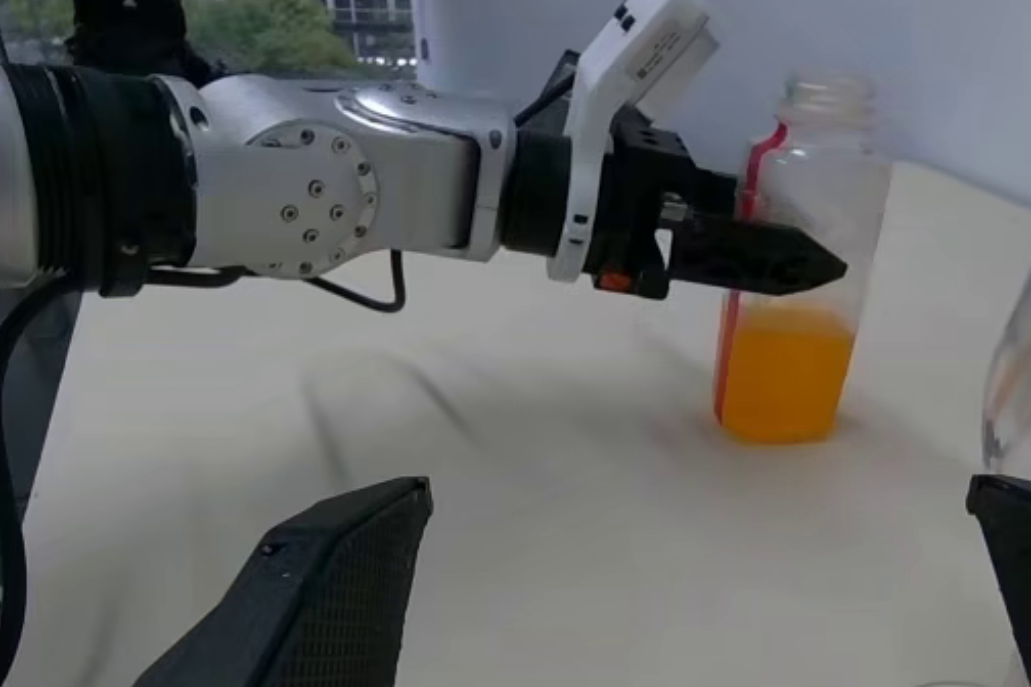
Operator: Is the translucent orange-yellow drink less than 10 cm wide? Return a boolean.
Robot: true
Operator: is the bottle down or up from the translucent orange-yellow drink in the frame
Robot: up
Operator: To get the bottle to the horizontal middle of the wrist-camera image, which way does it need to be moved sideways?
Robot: left
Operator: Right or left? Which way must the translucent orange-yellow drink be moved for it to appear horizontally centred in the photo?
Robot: left
